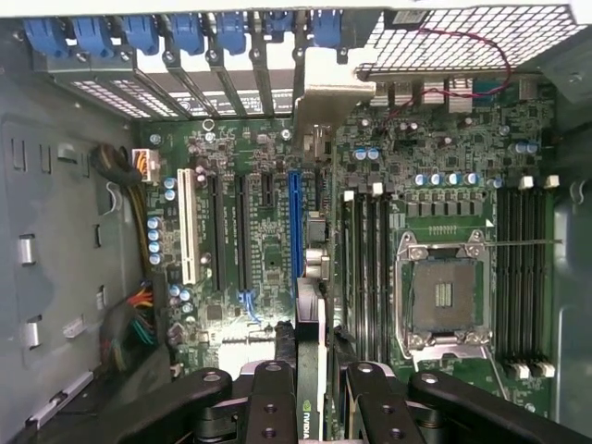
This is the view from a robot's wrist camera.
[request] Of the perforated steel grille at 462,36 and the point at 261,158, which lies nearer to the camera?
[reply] The perforated steel grille at 462,36
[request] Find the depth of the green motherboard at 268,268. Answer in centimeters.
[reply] 28.5cm
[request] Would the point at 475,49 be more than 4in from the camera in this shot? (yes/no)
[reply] Yes
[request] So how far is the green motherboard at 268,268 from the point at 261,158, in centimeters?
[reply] 8.5cm
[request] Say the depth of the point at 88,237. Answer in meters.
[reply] 0.214m
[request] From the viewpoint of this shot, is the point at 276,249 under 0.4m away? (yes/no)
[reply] Yes
